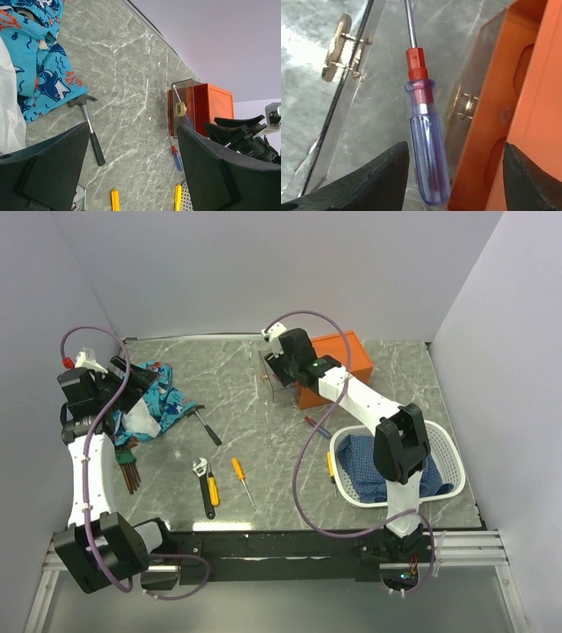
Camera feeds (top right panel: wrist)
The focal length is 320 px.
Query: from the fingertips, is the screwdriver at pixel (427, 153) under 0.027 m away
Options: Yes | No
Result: No
